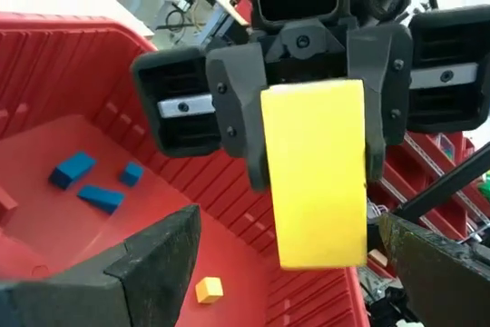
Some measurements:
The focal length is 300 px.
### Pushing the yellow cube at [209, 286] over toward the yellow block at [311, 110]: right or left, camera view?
Right

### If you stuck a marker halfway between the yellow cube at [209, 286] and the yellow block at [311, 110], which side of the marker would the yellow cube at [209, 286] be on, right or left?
Left

